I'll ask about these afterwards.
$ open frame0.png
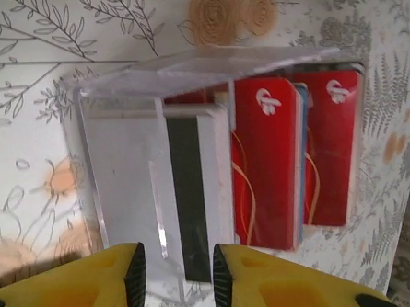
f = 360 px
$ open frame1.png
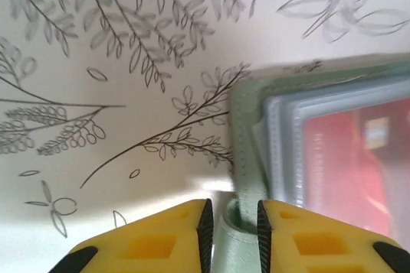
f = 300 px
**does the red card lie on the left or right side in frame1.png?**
Right

